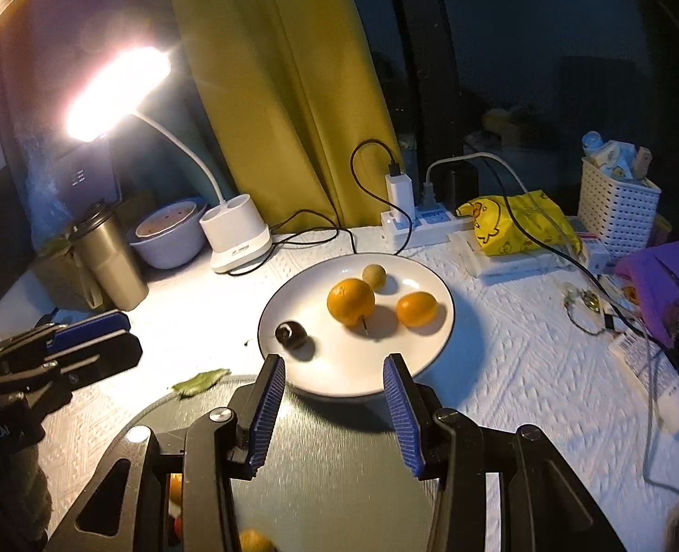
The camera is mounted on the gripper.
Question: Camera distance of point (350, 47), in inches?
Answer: 9.7 inches

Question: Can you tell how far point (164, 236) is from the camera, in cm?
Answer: 37.1 centimeters

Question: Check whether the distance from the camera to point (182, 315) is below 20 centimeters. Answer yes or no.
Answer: no

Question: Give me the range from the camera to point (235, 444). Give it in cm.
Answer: 6.8 centimeters

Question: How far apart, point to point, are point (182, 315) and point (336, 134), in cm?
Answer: 31.4 centimeters

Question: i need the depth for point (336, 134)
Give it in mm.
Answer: 351 millimeters

